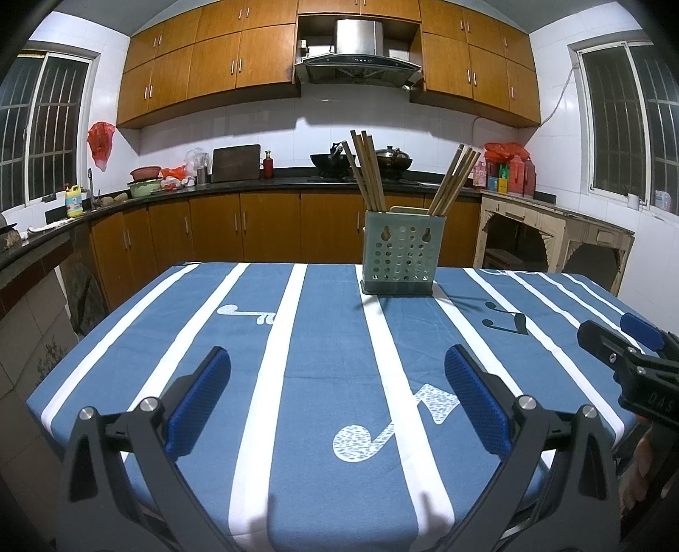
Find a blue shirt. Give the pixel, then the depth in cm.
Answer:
Not in this picture.
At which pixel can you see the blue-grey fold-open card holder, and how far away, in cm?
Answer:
Not in view.
What's the distance from my viewpoint to point (309, 116) in cm?
Answer:
178.9 cm.
